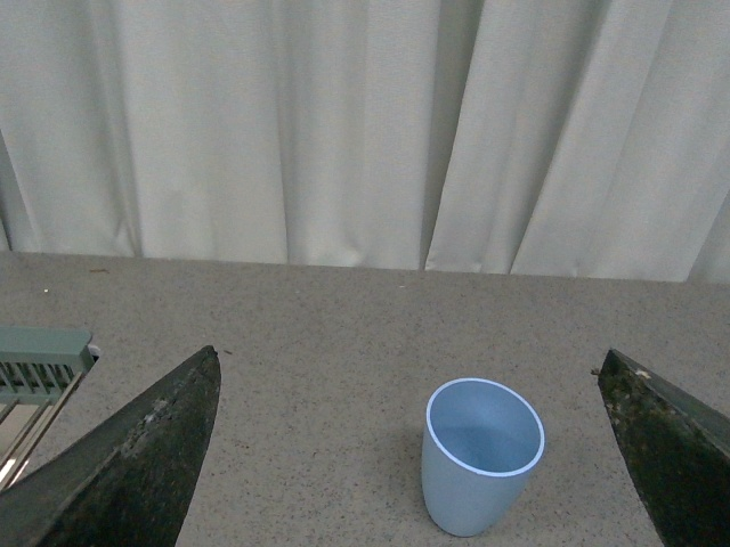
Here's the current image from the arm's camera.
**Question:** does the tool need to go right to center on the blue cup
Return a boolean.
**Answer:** True

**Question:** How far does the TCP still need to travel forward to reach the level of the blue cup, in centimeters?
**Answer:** Still 16.9 cm.

